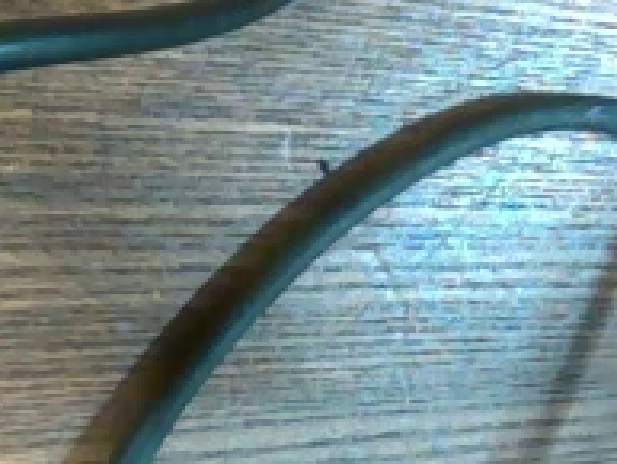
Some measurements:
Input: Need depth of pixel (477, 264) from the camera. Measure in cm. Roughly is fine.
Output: 12 centimeters
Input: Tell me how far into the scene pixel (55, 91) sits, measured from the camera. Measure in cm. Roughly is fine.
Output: 10 centimeters
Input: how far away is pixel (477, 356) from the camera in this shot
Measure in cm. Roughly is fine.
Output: 13 centimeters
